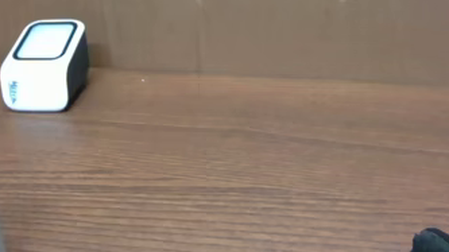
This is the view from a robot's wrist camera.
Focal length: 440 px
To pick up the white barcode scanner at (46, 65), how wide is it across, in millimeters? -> around 111 mm
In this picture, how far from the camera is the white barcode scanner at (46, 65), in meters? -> around 0.549 m
